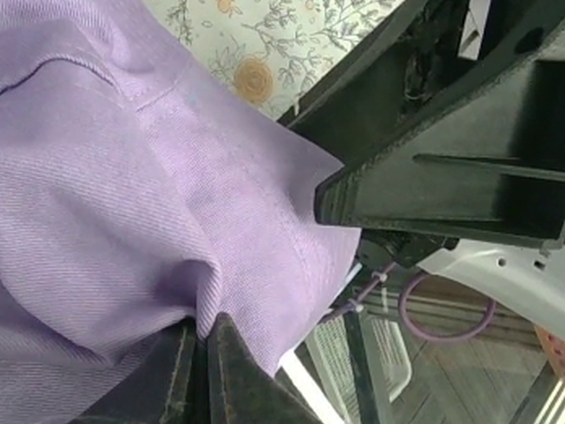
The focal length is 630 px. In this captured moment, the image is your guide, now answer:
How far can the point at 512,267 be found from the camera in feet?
1.505

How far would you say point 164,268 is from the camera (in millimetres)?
125

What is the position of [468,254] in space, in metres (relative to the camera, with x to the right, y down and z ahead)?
(0.129, 0.030, 0.458)

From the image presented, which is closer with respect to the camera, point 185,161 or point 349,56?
point 185,161

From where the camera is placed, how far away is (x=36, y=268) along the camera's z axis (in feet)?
0.366

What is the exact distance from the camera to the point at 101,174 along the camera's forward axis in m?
0.120

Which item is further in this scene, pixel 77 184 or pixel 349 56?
pixel 349 56

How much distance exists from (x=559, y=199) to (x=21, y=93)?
0.167 metres

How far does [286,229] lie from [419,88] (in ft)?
0.303

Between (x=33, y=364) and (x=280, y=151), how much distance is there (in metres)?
0.105

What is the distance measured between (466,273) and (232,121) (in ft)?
1.051

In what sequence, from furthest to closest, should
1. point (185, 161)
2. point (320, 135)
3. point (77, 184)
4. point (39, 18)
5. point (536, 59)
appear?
point (320, 135) > point (536, 59) > point (185, 161) > point (39, 18) > point (77, 184)

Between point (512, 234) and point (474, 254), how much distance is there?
0.822 feet

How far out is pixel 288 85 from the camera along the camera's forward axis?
56.6 centimetres

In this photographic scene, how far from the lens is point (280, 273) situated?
0.590ft

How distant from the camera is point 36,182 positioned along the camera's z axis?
0.368 ft

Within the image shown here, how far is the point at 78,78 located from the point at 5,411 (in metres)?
0.071

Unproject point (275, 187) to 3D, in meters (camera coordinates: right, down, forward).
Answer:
(-0.003, -0.007, 0.192)

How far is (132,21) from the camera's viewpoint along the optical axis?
169 millimetres

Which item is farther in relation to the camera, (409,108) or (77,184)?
(409,108)

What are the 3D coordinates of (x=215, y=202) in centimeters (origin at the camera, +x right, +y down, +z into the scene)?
(-1.8, -0.3, 16.9)

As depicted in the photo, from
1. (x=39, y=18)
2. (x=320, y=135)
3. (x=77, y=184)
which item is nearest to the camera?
(x=77, y=184)

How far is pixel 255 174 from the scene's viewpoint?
0.613 ft
